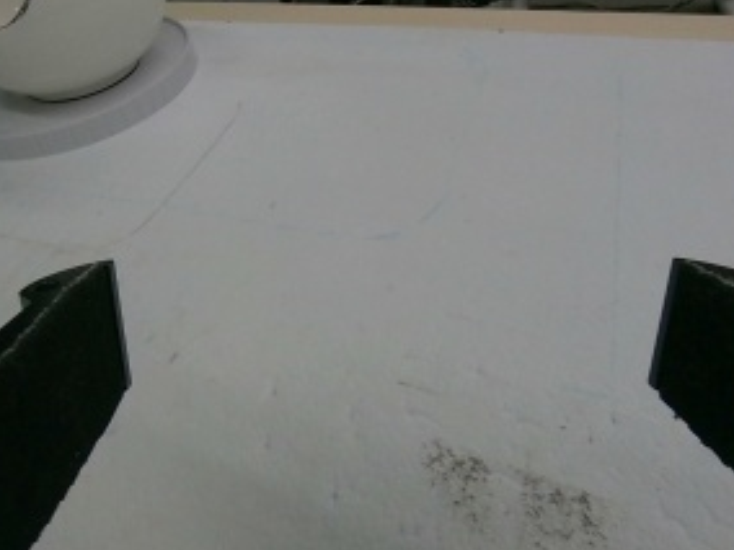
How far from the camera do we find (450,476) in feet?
0.560

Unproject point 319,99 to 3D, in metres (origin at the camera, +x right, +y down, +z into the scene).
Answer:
(-0.028, -0.102, 0.322)

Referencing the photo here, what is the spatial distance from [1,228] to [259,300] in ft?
0.488

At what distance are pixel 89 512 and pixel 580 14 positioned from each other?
42.6cm

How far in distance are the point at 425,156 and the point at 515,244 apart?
0.234 feet

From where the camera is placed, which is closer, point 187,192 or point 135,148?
point 187,192

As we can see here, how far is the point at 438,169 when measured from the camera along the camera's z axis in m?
0.270

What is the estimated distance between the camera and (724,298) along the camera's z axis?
0.083m

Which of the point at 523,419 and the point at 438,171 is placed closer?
the point at 523,419

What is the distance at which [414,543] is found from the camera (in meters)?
0.158

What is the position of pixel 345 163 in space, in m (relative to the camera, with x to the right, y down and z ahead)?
(-0.011, -0.055, 0.278)

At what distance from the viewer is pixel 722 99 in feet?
0.951

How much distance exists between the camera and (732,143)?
0.266 meters

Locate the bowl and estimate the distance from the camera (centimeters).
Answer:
[42, 14], 26.3 centimeters

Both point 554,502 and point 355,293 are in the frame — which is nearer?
point 554,502

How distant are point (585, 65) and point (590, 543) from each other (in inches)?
10.26

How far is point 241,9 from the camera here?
18.47 inches

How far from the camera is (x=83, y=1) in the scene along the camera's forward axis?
0.887 ft
